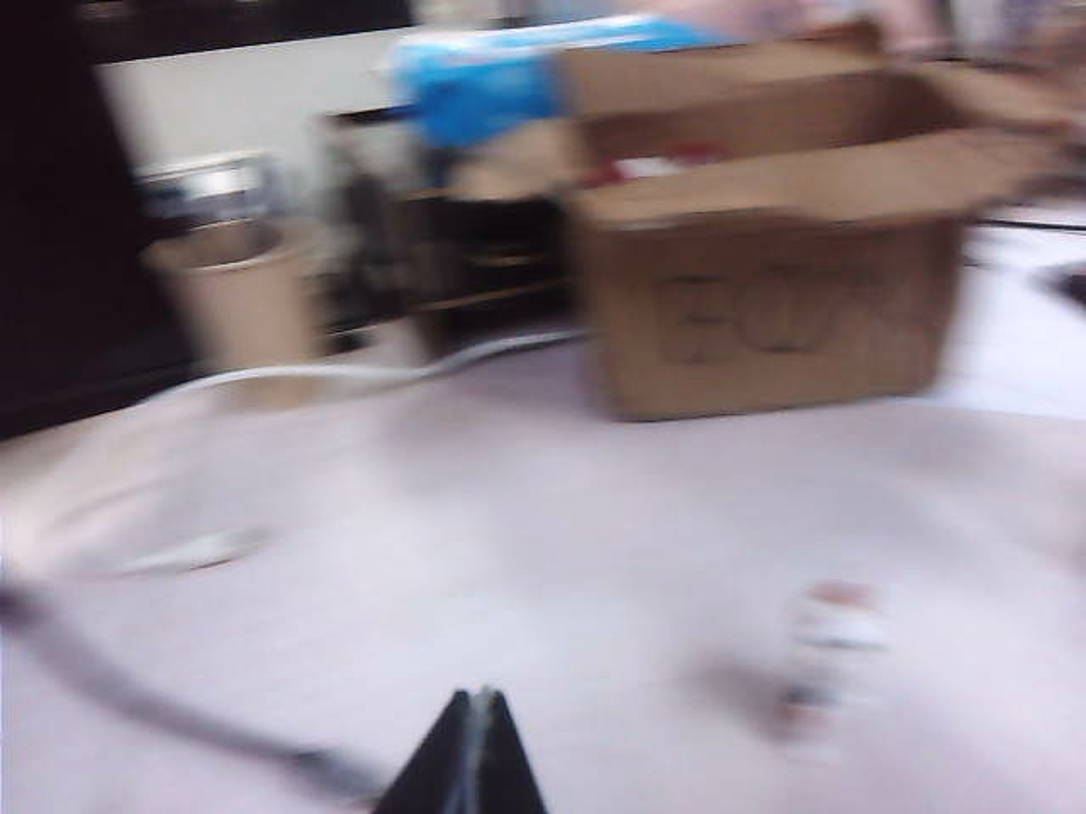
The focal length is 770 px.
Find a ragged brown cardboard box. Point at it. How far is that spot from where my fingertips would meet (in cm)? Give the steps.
Where the fingertips would meet: pixel (482, 717), depth ≈ 9.5 cm
Ragged brown cardboard box: pixel (778, 275), depth ≈ 36.7 cm
Forward = object depth - fingertip depth = 36.7 - 9.5 = 27.2 cm
Right of the fingertips ≈ 11.4 cm
Down from the fingertips ≈ -10.1 cm
Straight-line distance = sqrt(forward^2 + right^2 + down^2) = sqrt(27.2^2 + 11.4^2 + (-10.1)^2) = 31.2 cm
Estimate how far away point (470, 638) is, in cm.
28.9
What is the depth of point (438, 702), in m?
0.266
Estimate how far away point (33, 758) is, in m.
0.256
